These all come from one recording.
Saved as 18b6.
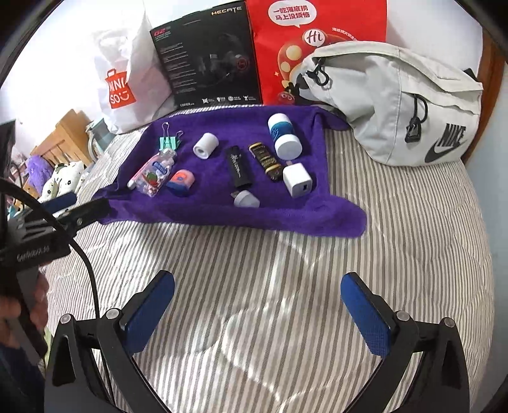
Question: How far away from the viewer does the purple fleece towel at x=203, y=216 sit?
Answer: approx. 21.3 cm

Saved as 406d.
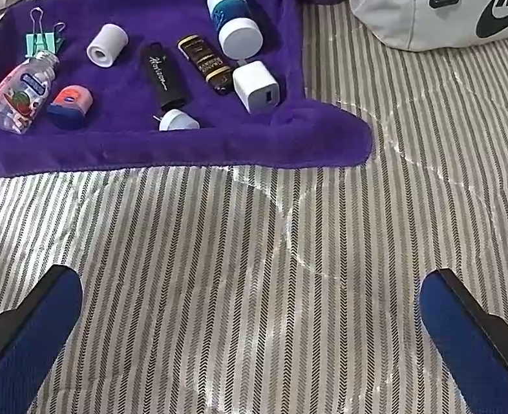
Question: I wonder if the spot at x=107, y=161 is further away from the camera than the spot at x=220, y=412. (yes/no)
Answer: yes

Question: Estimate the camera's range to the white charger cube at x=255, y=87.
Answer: approx. 28.0 cm

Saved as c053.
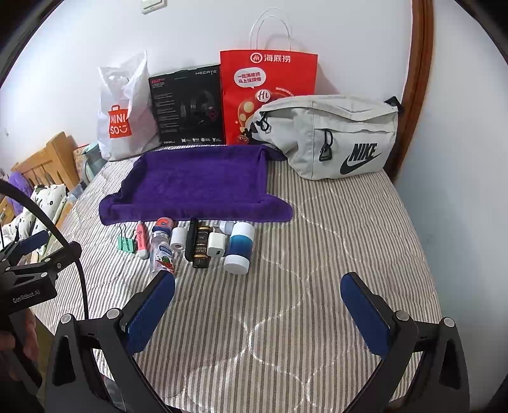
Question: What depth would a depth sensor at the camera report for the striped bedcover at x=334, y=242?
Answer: approx. 32.0 cm

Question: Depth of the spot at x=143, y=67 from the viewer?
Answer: approx. 34.8 cm

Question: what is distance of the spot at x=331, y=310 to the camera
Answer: approx. 24.1 cm

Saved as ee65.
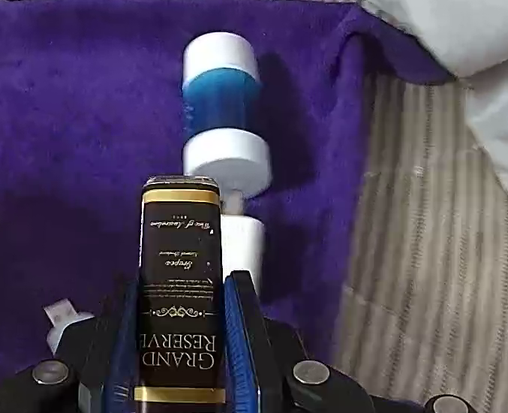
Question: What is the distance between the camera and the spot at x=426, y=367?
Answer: approx. 17.3 cm

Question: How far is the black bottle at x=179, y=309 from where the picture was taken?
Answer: approx. 11.4 cm

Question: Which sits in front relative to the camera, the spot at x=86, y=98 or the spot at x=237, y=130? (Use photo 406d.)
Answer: the spot at x=237, y=130

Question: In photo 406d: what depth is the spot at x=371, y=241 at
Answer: approx. 25.2 cm

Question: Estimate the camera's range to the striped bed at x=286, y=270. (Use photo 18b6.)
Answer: approx. 19.7 cm

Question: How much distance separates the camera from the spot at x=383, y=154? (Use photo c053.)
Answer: approx. 41.5 cm

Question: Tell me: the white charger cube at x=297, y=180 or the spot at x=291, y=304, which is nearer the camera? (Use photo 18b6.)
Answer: the spot at x=291, y=304

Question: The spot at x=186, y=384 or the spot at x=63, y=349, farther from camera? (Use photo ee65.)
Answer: the spot at x=186, y=384

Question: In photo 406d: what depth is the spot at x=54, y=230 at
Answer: approx. 27.2 cm

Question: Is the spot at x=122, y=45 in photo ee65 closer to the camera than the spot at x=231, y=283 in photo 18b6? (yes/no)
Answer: no

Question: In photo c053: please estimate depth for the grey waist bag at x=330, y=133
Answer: approx. 33.4 cm

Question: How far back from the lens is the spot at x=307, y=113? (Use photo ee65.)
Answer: approx. 22.6 cm

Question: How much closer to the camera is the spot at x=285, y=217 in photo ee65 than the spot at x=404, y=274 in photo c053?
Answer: 6.6 cm

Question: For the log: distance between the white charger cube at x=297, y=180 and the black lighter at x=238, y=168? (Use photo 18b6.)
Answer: approx. 8.5 cm

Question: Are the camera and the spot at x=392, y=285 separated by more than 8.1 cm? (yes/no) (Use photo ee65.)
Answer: yes

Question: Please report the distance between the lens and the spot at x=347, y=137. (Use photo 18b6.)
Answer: approx. 28.6 cm

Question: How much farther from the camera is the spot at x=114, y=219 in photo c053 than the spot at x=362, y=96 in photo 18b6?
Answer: 14.1 cm

